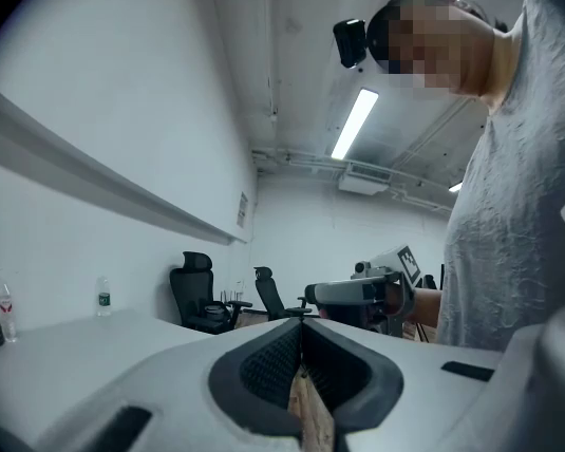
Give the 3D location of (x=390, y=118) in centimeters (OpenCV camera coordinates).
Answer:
(162.1, -172.1, 194.4)

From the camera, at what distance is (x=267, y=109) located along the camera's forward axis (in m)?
1.94

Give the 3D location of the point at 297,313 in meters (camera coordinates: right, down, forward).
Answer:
(0.136, 0.858, 1.428)

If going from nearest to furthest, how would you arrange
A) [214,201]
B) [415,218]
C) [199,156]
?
[199,156] → [214,201] → [415,218]

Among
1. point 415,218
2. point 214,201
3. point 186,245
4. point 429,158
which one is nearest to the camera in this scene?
point 186,245

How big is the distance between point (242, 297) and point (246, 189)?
2.14 meters

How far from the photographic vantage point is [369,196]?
11.649ft

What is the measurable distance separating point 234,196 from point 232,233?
1.830 ft

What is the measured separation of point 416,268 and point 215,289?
2459 mm

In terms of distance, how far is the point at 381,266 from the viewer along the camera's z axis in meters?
0.21

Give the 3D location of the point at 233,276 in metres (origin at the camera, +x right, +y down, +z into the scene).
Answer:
(-0.896, 0.902, 2.779)

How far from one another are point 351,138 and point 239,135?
1530mm

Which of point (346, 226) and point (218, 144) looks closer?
point (218, 144)

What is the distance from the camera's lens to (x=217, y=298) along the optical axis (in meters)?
2.20

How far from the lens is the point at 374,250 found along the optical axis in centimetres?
331.6

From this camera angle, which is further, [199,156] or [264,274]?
[264,274]

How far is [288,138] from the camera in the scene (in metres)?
2.70

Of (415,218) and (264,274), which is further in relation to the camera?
(415,218)

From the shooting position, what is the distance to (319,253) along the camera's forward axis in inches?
130.43

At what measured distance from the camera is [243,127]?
222.7 centimetres

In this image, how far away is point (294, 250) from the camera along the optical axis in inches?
131.19

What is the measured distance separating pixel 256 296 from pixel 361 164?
3310 millimetres

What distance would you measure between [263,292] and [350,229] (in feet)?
8.35
